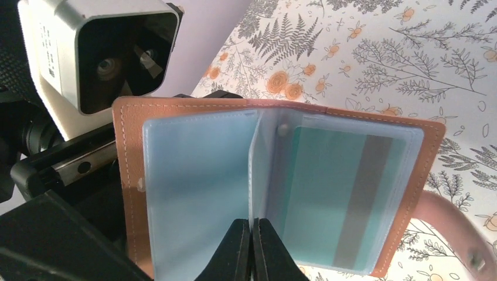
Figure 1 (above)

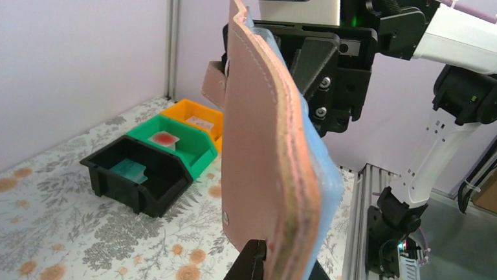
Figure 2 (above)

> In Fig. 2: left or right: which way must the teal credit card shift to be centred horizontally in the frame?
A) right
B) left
A
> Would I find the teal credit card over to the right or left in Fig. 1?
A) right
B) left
A
